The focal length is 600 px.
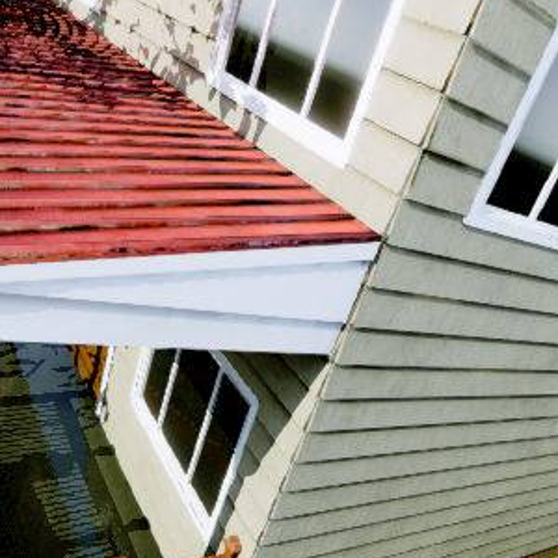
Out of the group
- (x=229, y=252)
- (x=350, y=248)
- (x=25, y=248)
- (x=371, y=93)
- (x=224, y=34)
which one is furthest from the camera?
(x=224, y=34)

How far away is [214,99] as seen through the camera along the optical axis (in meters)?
4.97

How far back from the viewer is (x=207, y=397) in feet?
15.8

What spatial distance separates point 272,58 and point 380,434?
264 cm

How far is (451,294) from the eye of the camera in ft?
11.9

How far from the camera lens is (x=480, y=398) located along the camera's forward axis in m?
4.39

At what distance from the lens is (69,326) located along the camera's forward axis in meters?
2.64

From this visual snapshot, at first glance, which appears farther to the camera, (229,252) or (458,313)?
(458,313)

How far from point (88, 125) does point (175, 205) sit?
52.9 inches

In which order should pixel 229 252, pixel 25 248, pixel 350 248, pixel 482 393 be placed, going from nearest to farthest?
pixel 25 248 < pixel 229 252 < pixel 350 248 < pixel 482 393

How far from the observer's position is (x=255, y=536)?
3.92 m

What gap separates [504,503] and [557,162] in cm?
359

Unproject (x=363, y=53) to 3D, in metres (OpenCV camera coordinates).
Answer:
(0.50, -1.21, 3.60)

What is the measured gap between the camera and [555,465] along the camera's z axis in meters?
5.70

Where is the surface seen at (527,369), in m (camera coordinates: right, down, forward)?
(1.98, 0.71, 4.49)

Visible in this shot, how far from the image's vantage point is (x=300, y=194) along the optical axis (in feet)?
11.9

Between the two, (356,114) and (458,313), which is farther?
(458,313)

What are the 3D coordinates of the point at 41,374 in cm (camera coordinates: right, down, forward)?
(-271, 118, 724)

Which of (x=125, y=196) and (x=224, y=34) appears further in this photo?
(x=224, y=34)

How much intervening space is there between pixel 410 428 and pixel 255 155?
214 centimetres

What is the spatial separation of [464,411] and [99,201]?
294 centimetres

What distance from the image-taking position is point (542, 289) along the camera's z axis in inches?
161

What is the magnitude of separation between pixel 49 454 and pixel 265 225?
4158 mm
